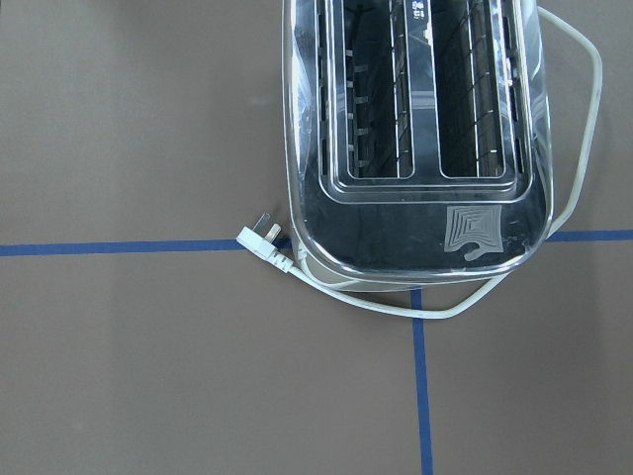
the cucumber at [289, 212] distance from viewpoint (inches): Can't see any cucumber
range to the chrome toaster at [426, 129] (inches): 10.2
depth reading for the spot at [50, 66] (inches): 17.5
